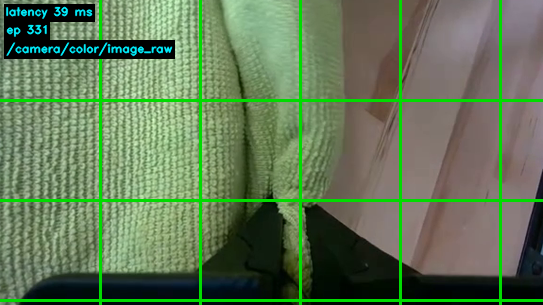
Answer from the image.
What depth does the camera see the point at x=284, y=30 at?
roughly 9.4 cm
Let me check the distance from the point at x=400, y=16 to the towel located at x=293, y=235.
roughly 8.7 cm
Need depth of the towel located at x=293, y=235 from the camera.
roughly 8.2 cm
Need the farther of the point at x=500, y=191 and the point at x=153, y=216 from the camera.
the point at x=500, y=191
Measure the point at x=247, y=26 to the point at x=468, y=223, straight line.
roughly 12.3 cm
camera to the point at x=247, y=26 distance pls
roughly 10.1 cm
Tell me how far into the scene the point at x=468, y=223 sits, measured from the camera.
roughly 13.3 cm
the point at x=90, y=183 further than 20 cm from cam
no
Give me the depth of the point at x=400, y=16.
roughly 11.1 cm
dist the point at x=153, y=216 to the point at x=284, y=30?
roughly 7.0 cm
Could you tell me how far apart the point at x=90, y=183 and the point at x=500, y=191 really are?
roughly 17.1 cm
